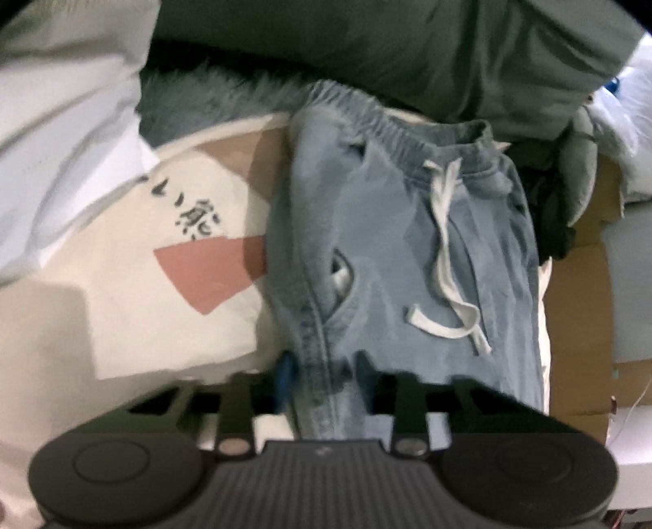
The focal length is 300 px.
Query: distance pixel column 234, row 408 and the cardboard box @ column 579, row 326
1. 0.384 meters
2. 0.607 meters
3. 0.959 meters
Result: 3
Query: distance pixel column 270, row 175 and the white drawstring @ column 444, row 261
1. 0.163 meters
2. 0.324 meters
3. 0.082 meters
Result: 1
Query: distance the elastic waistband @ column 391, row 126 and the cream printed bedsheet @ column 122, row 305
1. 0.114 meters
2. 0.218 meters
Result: 2
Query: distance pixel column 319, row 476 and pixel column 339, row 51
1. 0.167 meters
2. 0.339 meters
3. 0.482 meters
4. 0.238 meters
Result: 4
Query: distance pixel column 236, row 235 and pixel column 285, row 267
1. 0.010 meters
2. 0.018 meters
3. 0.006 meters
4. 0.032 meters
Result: 4
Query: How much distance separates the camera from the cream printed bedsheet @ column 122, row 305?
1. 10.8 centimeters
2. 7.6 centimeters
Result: 1
